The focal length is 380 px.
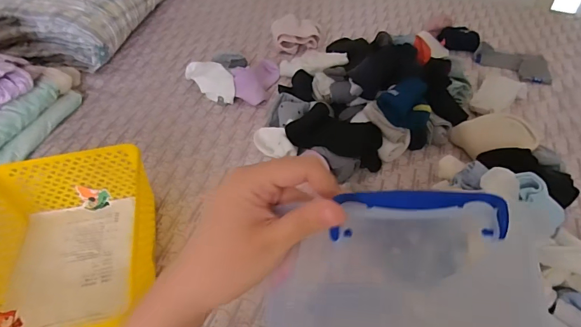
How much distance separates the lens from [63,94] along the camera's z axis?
77.2 cm

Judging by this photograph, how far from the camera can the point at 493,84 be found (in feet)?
2.490

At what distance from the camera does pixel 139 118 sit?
777 millimetres

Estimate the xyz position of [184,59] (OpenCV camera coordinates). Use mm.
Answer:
(-244, -242, 902)

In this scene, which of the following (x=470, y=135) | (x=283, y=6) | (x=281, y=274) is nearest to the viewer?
(x=281, y=274)

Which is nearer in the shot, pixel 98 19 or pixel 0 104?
pixel 0 104

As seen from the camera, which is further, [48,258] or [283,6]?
[283,6]

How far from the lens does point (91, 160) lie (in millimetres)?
574

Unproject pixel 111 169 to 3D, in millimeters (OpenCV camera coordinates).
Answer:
(-270, 9, 591)

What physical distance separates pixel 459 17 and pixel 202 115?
699 mm

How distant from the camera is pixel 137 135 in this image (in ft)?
2.444

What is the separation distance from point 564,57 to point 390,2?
17.41 inches

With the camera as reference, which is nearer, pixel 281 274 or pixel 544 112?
pixel 281 274

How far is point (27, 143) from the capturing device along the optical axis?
2.337ft

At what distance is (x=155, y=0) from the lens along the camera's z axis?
3.342ft

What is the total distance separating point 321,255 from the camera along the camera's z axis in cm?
51.9

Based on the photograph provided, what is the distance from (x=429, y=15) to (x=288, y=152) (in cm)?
62.6

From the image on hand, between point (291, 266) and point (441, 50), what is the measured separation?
0.629m

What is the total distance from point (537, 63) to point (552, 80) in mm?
51

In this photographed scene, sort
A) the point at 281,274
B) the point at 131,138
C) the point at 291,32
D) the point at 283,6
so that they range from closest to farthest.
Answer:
the point at 281,274, the point at 131,138, the point at 291,32, the point at 283,6

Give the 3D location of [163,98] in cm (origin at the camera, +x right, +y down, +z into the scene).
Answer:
(-26.6, -13.7, 81.5)

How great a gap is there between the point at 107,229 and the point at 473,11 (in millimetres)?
989

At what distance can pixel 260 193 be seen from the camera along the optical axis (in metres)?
0.236
